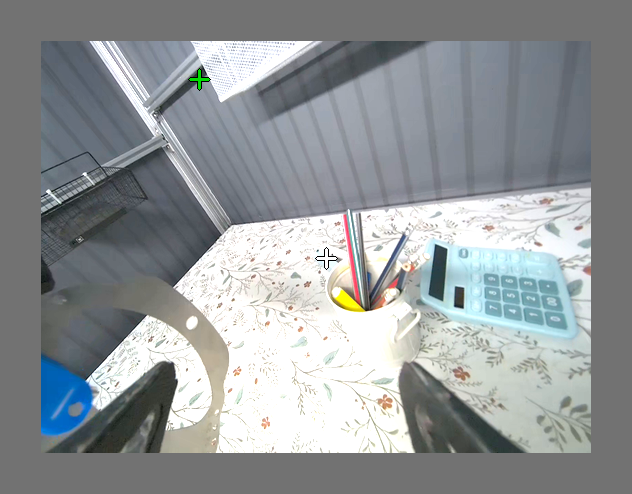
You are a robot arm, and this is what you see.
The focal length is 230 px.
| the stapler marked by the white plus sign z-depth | 19.1 inches |
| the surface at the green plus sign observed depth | 23.1 inches |
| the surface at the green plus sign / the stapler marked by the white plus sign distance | 22.5 inches |
